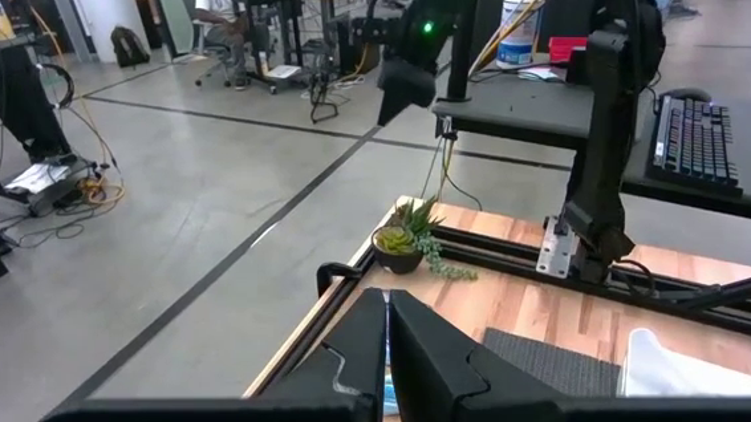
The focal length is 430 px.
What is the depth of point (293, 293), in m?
1.982
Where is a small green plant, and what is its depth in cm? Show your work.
Pixel: (393, 239)
Edges: (376, 240), (414, 240)
Apparent size = 414 - 376 = 38 px
True size ~ 6.8 cm
Depth = focal length * true size / apparent size = 430 * 6.8 / 38 = 76.9 cm
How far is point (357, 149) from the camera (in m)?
3.157
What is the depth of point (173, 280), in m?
2.142
